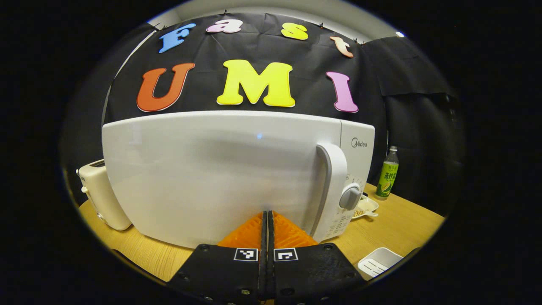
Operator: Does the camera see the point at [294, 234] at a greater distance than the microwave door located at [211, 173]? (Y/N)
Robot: N
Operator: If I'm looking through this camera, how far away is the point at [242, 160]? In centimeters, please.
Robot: I'd estimate 12.0 centimetres.
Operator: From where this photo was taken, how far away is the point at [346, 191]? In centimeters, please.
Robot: Estimated at 14.8 centimetres.
